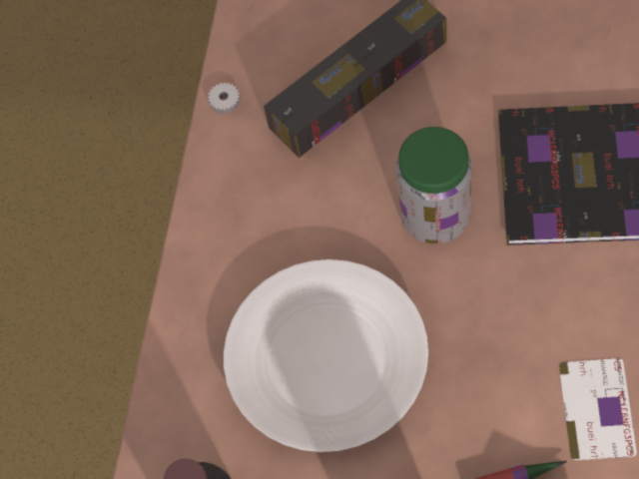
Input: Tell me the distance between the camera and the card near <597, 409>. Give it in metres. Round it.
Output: 1.2
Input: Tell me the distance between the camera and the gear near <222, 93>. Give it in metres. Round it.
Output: 1.3
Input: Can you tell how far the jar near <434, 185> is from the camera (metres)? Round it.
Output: 1.1
